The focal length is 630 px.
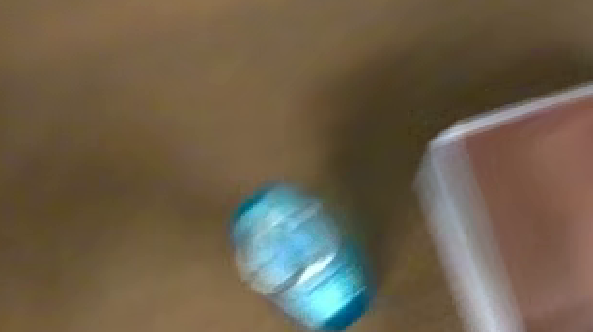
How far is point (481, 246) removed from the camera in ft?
1.294

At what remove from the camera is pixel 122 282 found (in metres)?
0.412

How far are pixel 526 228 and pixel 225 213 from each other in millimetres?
196

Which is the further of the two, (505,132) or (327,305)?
(505,132)

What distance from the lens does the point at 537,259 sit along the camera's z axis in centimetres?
38.8

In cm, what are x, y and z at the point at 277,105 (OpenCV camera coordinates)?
(-1.2, -4.0, 43.0)

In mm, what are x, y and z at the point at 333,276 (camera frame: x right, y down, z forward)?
(16, 48, 268)

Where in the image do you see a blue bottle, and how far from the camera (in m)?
(300,257), 0.267 m

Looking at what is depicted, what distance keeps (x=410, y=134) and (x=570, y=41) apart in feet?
0.421

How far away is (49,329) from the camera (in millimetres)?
410

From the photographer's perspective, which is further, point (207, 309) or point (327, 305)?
point (207, 309)

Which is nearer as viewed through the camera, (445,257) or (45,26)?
(445,257)

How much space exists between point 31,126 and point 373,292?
10.11 inches

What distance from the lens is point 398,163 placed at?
41.2cm

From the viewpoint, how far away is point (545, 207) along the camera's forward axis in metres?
0.395

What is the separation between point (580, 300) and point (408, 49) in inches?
7.89

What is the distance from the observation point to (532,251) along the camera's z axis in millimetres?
390

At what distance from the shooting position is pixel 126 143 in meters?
0.434
